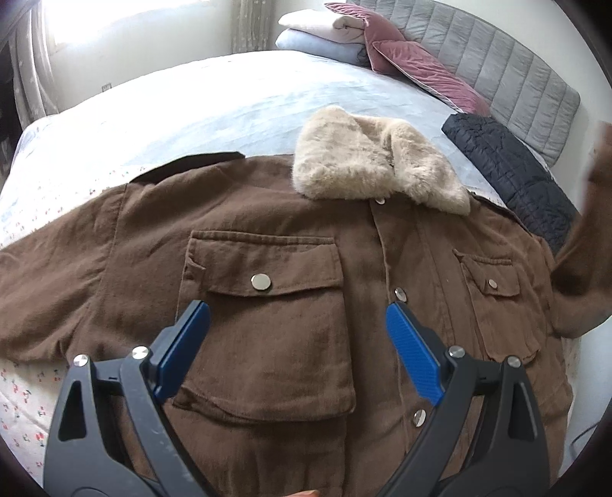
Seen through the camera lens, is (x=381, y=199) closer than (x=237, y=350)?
No

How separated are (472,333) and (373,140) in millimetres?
271

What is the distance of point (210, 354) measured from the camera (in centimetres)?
13.3

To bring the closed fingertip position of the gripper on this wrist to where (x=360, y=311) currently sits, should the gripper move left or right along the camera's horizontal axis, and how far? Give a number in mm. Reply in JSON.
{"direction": "right", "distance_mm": 49}

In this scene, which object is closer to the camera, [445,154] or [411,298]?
[411,298]

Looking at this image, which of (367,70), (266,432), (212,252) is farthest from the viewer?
(367,70)

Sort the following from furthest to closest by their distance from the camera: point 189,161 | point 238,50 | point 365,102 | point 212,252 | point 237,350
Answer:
point 238,50 → point 365,102 → point 189,161 → point 212,252 → point 237,350

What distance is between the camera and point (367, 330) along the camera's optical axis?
16.5 centimetres

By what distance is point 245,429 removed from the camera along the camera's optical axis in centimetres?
10.2

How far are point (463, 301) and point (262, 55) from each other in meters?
1.36

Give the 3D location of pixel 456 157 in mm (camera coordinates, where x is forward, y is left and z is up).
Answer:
(442, -380, 203)

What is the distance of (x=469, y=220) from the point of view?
26.5cm

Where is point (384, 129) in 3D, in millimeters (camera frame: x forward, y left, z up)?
(316, -133, 174)

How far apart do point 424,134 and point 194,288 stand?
1.979ft

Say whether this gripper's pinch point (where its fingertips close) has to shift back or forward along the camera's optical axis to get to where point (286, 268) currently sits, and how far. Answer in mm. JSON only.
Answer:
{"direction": "forward", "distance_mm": 52}

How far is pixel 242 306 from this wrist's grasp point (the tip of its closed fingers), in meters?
0.05

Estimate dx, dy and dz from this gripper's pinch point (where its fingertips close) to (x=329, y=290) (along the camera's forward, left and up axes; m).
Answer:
(0.041, -0.023, -0.001)

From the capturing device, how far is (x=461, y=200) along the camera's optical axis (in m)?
0.25

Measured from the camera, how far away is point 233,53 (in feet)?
5.14

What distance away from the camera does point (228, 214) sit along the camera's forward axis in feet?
0.67

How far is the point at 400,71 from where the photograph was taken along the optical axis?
89.4 cm

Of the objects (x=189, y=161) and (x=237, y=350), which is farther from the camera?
(x=189, y=161)

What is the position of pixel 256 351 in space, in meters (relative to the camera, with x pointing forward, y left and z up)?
(0.138, 0.027, -0.070)

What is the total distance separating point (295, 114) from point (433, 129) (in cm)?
41.1

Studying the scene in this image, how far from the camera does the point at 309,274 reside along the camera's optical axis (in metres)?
0.18

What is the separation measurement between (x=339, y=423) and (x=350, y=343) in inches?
2.38

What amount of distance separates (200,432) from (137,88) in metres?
0.98
